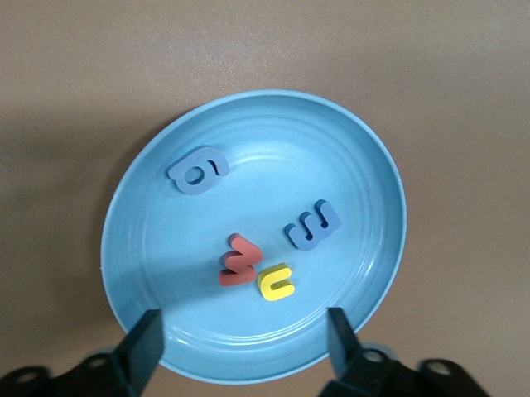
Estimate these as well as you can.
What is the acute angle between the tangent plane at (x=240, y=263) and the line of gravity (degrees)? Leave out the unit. 88
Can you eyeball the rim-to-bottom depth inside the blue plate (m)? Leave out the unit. 0.02
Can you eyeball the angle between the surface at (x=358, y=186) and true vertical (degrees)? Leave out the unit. 69
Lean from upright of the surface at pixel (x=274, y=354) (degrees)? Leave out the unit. 51
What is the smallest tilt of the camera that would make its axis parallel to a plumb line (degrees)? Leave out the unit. 22
